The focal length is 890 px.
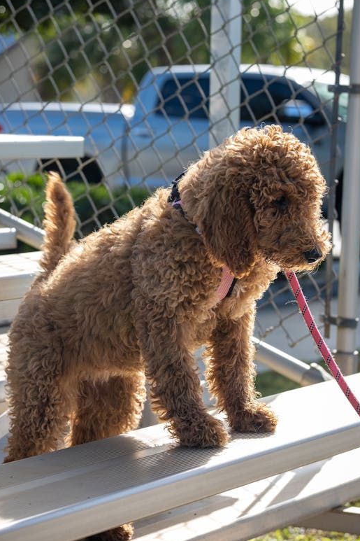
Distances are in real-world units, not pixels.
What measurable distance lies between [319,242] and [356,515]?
1.22m

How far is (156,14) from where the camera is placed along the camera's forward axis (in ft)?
11.2

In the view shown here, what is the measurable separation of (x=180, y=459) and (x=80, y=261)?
531mm

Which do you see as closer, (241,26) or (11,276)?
(11,276)

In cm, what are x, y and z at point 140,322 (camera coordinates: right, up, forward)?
(-8, -11, 181)

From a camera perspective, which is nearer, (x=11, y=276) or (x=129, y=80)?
(x=11, y=276)

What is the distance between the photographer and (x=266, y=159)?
69.3 inches

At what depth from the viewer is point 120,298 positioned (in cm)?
187

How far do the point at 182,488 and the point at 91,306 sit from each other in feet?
1.67

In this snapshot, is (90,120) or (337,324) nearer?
(337,324)

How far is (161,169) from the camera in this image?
318cm

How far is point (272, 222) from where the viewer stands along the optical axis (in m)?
1.73

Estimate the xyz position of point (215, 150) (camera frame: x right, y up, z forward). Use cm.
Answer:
(7, 25, 185)

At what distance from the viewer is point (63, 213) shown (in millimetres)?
2193

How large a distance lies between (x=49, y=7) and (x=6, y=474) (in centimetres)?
271

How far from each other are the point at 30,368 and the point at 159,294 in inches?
14.0

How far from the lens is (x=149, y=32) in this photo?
3319 centimetres

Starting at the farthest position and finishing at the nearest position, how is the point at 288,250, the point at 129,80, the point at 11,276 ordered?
the point at 129,80, the point at 11,276, the point at 288,250

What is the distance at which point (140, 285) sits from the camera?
1.81 metres

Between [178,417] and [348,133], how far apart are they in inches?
52.3

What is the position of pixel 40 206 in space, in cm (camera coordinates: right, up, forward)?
(-109, 50, 694)

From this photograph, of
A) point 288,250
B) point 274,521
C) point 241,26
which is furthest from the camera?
point 241,26

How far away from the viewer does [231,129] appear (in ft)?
10.0
